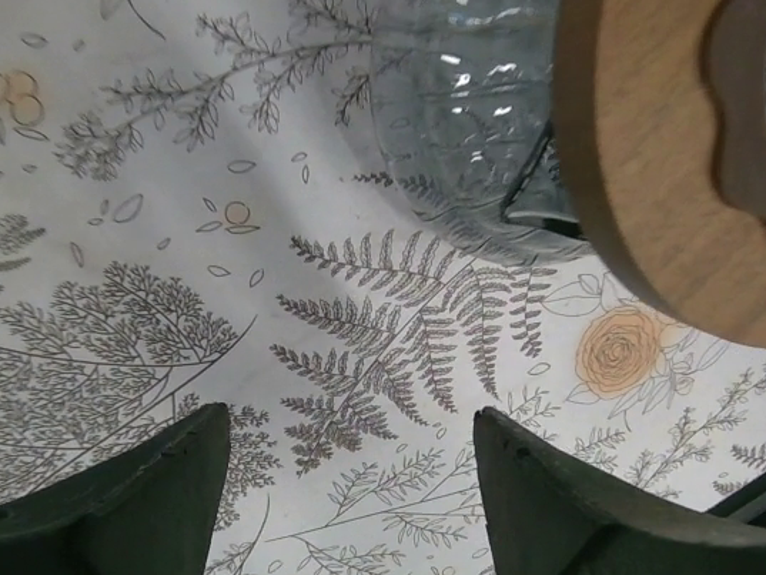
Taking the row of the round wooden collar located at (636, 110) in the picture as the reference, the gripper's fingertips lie below it.
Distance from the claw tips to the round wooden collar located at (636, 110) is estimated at 4 in.
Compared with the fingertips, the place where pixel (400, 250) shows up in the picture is higher.
